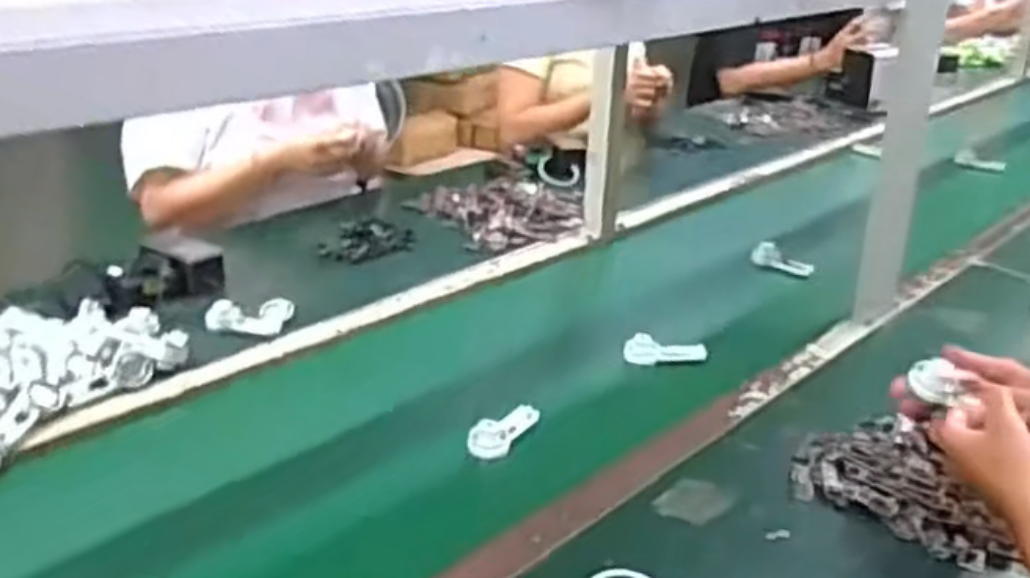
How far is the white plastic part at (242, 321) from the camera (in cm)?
118.8
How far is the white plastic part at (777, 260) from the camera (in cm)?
143.0
